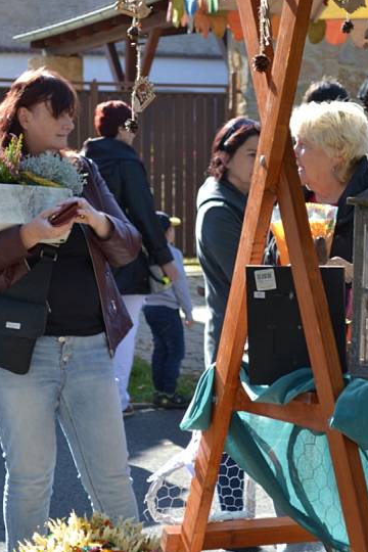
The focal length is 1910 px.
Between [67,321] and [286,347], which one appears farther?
[67,321]

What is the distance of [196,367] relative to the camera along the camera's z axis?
14.4 meters

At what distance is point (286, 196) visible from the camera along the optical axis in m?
4.06

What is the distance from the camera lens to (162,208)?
81.3 ft

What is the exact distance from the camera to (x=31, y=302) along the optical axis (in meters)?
5.62

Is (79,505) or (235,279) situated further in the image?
(79,505)

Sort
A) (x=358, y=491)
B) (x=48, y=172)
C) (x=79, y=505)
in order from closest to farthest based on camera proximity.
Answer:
(x=358, y=491) < (x=48, y=172) < (x=79, y=505)

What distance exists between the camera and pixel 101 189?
6030 millimetres

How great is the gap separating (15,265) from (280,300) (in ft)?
5.49

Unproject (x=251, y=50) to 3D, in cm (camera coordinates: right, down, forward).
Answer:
(15, -50, 422)

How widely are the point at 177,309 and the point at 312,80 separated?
265 inches

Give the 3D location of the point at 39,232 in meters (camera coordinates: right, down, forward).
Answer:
(-0.41, -0.12, 5.40)

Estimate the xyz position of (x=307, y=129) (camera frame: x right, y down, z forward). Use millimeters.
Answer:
(367, -437, 5700)

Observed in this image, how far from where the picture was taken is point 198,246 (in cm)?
717

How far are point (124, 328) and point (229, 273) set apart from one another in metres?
1.26

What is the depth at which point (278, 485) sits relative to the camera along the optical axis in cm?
442

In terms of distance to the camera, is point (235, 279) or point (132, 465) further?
point (132, 465)

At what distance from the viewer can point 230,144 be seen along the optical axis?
7014 mm

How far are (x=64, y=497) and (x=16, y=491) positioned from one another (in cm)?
339

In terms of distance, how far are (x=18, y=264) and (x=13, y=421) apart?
1.51 feet

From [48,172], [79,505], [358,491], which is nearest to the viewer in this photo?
[358,491]

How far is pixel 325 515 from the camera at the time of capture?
434 cm

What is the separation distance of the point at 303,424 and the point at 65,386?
5.99ft
